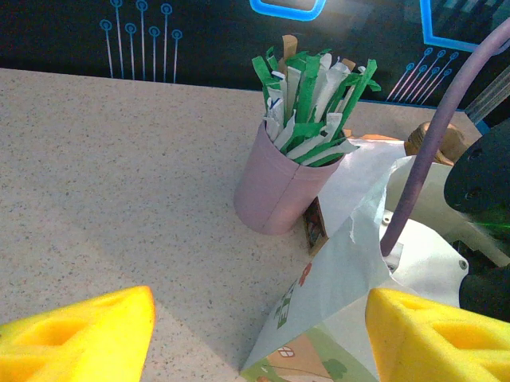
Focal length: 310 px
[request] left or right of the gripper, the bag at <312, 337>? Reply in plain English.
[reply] Right for the bag at <312, 337>.
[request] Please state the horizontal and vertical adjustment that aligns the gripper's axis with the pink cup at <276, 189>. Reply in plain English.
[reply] It's 1.9 centimeters right and 8.9 centimeters down.
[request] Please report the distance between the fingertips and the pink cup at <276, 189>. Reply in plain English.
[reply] It measures 27.0 centimeters.
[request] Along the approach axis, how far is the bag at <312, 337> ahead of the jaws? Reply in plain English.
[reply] 6.9 centimeters in the pointing direction.
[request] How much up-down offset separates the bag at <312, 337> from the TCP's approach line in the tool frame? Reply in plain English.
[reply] The bag at <312, 337> is 10.5 centimeters down.
